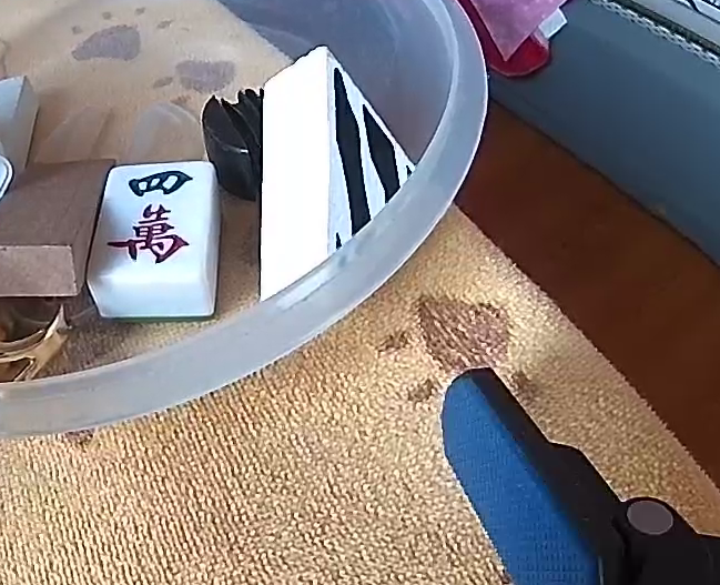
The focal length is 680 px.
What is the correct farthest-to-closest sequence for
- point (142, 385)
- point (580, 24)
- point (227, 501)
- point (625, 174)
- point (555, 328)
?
point (625, 174) → point (580, 24) → point (555, 328) → point (227, 501) → point (142, 385)

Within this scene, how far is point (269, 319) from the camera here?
124mm

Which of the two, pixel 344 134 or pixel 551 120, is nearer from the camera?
pixel 344 134

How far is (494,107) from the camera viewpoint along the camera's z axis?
1302mm

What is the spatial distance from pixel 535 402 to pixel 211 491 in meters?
0.072

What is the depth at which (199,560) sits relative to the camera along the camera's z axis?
13.0 cm

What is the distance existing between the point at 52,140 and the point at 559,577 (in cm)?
21.0

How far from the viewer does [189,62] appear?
24.1 cm

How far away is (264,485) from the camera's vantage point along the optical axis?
14.0cm

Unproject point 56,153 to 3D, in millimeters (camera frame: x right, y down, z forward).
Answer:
(-102, -46, 211)

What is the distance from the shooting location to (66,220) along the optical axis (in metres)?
0.151

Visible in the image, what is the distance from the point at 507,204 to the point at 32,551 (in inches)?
43.11

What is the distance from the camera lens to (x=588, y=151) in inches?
45.54

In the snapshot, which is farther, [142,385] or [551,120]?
[551,120]

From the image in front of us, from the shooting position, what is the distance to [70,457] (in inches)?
5.67

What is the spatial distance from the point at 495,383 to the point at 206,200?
3.53 inches

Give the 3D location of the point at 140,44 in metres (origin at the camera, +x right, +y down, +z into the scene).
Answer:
(-0.086, -0.099, 0.252)

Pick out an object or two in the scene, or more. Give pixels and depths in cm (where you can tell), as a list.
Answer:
- mahjong tile (154, 241): 15.7 cm
- clear plastic bowl (455, 111)
